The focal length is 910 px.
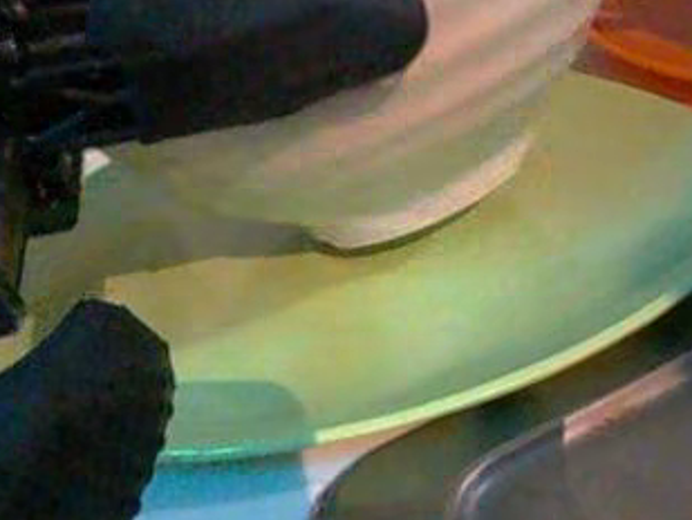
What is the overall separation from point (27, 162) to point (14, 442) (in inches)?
4.12

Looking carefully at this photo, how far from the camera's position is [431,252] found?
24.5 cm

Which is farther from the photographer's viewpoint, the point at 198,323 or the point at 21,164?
the point at 198,323

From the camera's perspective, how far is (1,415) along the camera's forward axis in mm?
75

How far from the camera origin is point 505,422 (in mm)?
180

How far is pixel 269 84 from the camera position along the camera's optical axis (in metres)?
0.16

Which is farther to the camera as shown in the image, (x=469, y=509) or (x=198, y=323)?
(x=198, y=323)

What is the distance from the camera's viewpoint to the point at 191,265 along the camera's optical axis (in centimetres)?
26.3

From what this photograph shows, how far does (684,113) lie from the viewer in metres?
0.27

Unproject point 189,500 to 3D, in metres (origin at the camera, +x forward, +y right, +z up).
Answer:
(0.191, -0.033, -0.051)

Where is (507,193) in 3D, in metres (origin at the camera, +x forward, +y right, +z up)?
(0.262, 0.048, 0.019)

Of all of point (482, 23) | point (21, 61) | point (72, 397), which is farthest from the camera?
point (482, 23)

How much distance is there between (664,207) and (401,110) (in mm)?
86

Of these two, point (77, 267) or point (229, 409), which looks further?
point (77, 267)

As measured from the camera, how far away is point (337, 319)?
227 millimetres

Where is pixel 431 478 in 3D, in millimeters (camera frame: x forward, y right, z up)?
(172, 17, -43)

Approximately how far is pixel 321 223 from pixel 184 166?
0.131ft

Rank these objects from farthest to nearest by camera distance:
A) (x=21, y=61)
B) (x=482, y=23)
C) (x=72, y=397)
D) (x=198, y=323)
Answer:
1. (x=198, y=323)
2. (x=482, y=23)
3. (x=21, y=61)
4. (x=72, y=397)

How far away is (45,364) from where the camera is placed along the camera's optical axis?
8.4 centimetres

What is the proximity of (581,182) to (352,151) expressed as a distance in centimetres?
9.4

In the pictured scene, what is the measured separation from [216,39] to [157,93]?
0.045ft

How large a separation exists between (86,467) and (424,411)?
0.337ft

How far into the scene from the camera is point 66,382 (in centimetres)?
8.1
